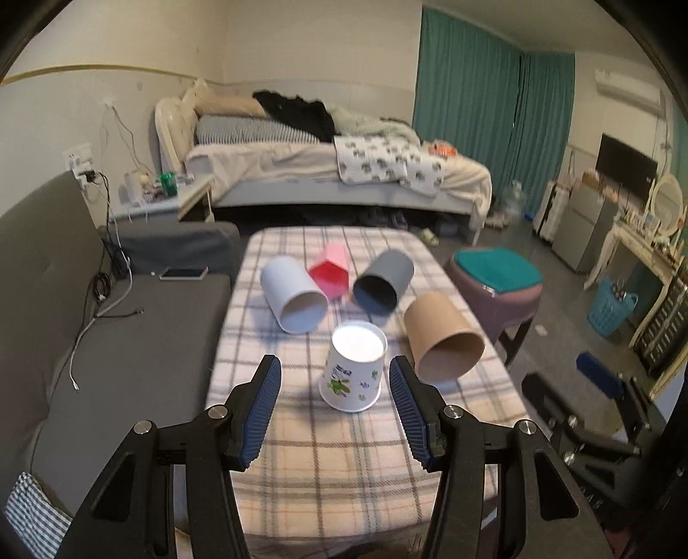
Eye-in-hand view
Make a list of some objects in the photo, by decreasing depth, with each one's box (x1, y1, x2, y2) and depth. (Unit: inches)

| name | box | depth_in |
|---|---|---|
| bed | [155, 82, 491, 244] | 52.5 |
| smartphone | [159, 267, 208, 281] | 29.9 |
| stool with teal cushion | [444, 248, 542, 366] | 21.9 |
| dark gray cup | [353, 249, 414, 315] | 17.0 |
| pink cup | [308, 243, 349, 300] | 15.4 |
| light gray cup | [260, 255, 328, 334] | 14.7 |
| brown cup | [404, 292, 485, 384] | 13.3 |
| white paper cup | [319, 321, 387, 412] | 9.6 |

